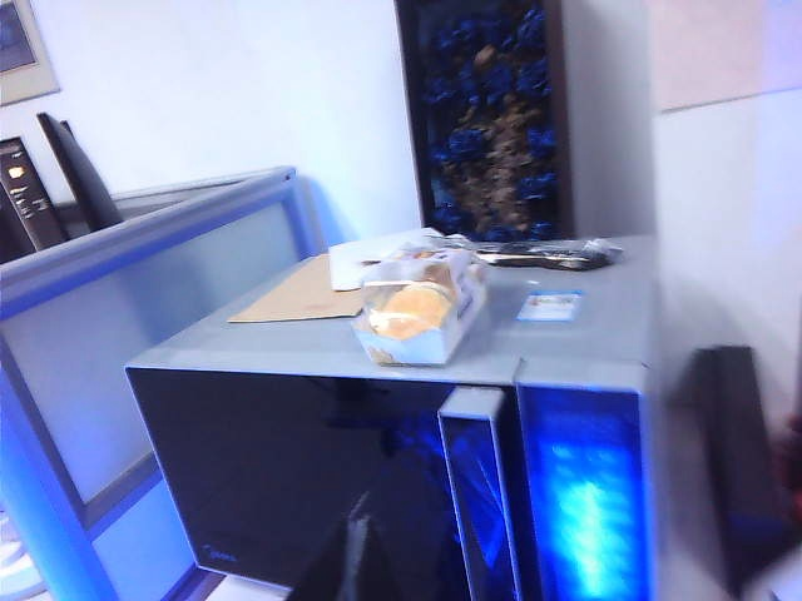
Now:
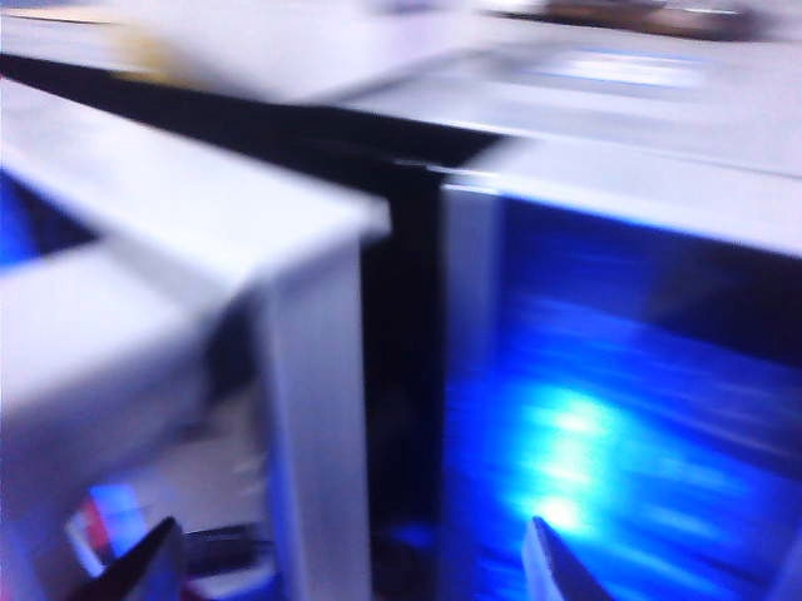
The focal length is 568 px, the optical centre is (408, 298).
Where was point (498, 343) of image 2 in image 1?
[524, 430]
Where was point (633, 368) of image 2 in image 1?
[566, 426]
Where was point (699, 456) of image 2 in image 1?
[592, 448]
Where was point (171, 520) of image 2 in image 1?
on the gripper
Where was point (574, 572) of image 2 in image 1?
on the gripper
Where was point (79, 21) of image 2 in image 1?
[261, 323]
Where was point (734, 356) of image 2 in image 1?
[589, 416]
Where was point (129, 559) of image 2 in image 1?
on the gripper
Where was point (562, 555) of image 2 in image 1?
on the gripper
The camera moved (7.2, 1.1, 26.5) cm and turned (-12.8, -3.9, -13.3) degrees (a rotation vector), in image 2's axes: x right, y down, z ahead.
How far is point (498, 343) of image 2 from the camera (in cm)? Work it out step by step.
Same point in image 1: (524, 430)
Lens distortion: small
Corrected for the turn = (524, 430) rotated by (12.8, 3.9, 13.3) degrees = (542, 330)
Shift in x = 542 - 498 = 44 px
Pixels from centre = 542 - 408 = 134 px
Depth = (focal length * move right - pixels from centre * move ahead) / shift = (568 * 7.2 - 134 * 26.5) / 44 = (4089.6 - 3551) / 44 = 538.6 / 44 = 12.2 cm
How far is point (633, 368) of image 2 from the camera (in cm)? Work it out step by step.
Same point in image 1: (566, 426)
Lens distortion: small
Corrected for the turn = (566, 426) rotated by (12.8, 3.9, 13.3) degrees = (584, 336)
Shift in x = 584 - 633 = -49 px
Pixels from centre = 584 - 408 = 176 px
Depth = (focal length * move right - pixels from centre * move ahead) / shift = (568 * 7.2 - 176 * 26.5) / (-49) = (4089.6 - 4664) / (-49) = -574.4 / (-49) = 11.7 cm
